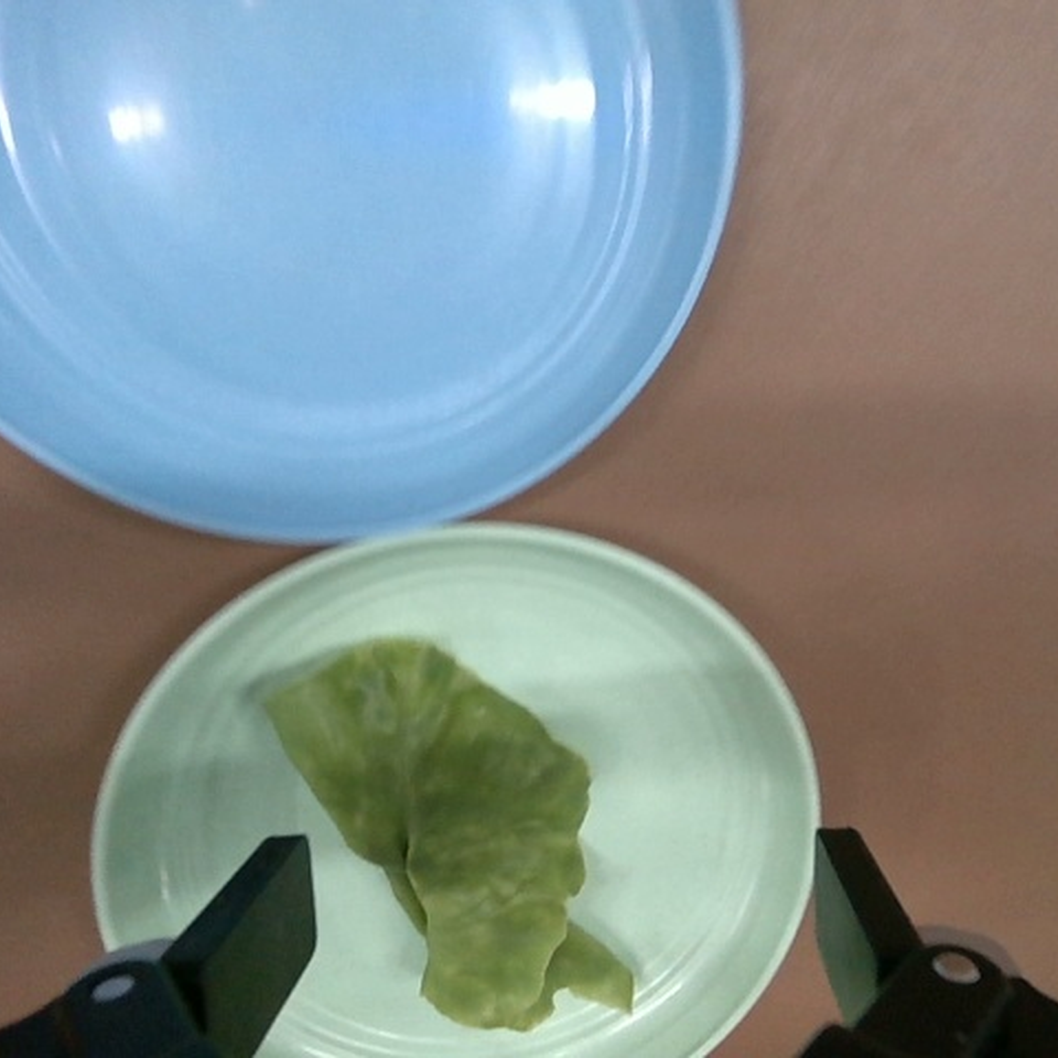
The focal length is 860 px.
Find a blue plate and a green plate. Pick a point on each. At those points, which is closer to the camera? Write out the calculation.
Blue plate: at (289, 270), depth ≈ 21.5 cm
Green plate: at (642, 673), depth ≈ 25.1 cm
Comparison: 21.5 < 25.1
Closer: blue plate
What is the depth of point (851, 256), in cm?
23.7
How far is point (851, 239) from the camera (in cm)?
23.6
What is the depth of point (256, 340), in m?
0.217
